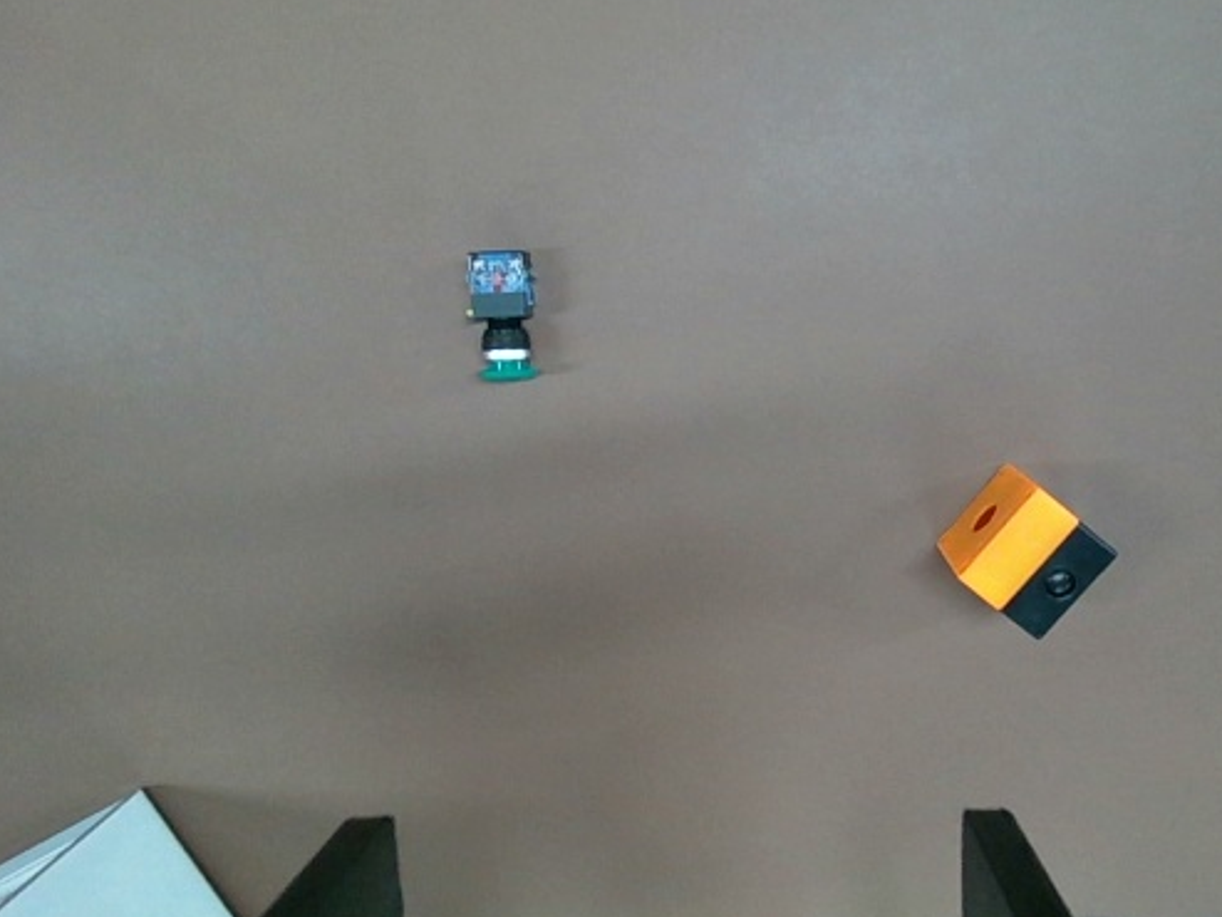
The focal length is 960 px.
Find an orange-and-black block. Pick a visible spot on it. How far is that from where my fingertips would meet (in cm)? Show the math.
Where the fingertips would meet: at (681, 829), depth ≈ 16.4 cm
Orange-and-black block: at (1017, 548), depth ≈ 56.0 cm
Forward = object depth - fingertip depth = 56.0 - 16.4 = 39.6 cm
Right of the fingertips ≈ 17.0 cm
Down from the fingertips ≈ -1.9 cm
Total distance = √(forward² + right² + down²) = √(39.6² + 17.0² + (-1.9)²) = 43.1 cm
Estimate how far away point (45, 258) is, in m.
0.600
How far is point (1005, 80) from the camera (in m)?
0.573
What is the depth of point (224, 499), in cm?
63.4
